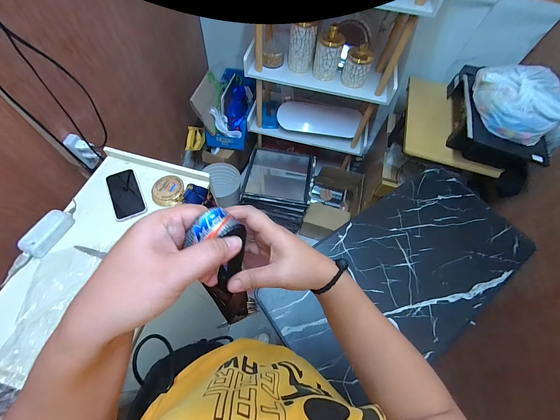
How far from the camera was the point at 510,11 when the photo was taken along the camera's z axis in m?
1.033

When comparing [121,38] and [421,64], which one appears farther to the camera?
[421,64]

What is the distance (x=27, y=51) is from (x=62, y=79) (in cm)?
8.8

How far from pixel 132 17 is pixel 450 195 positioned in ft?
4.138

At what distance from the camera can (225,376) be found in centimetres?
27.0

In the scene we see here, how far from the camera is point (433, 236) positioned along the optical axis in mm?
777

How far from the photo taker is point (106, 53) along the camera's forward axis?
31.82 inches

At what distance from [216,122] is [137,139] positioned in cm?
40.6

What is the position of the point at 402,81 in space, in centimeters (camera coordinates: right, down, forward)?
(62.9, -66.0, 131.0)

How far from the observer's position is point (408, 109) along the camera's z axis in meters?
1.027

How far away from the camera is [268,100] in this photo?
1.396 meters

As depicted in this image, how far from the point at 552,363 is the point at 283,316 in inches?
28.56

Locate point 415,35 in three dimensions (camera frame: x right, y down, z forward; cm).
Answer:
(62.0, -79.9, 116.3)

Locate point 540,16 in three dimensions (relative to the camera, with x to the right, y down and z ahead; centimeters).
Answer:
(105.0, -78.0, 102.6)

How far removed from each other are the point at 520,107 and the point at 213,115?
119.9 centimetres

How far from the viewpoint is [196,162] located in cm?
147.0

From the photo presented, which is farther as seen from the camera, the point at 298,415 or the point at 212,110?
the point at 212,110

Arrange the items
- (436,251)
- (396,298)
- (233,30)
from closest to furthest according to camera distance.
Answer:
(396,298) → (436,251) → (233,30)

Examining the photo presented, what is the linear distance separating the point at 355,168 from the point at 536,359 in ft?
4.013

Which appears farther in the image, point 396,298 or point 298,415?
point 396,298

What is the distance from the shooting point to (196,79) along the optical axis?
142.2 cm

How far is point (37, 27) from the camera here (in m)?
0.619

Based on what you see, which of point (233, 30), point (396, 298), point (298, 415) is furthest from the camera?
point (233, 30)
